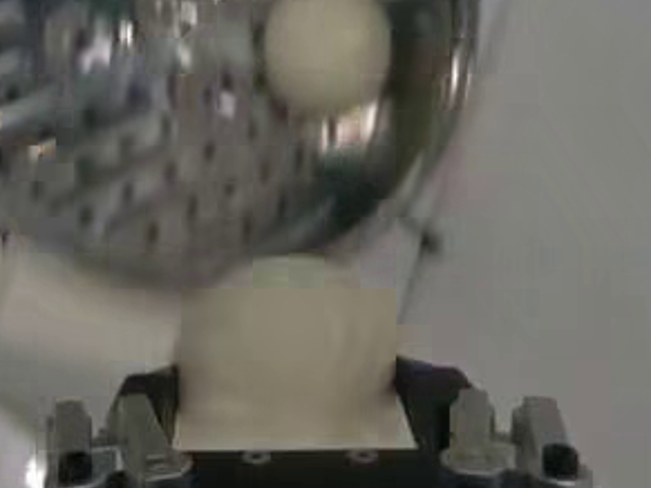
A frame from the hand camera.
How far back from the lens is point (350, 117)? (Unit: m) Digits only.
0.409
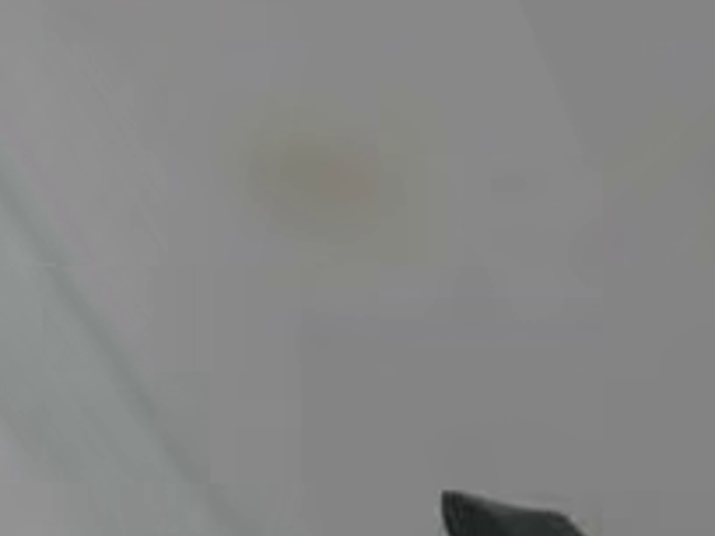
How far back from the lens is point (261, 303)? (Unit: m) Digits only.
0.585
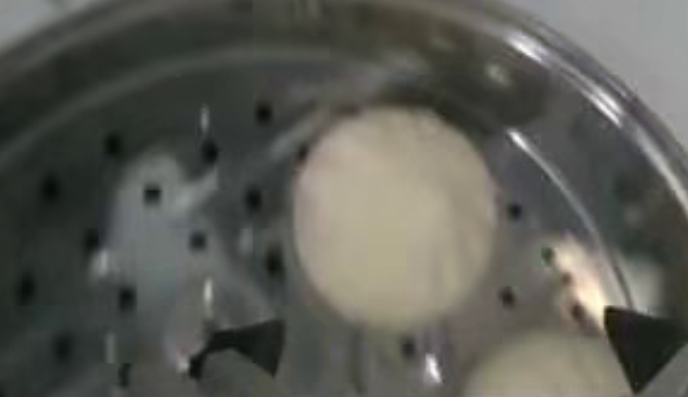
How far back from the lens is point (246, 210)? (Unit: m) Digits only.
0.289
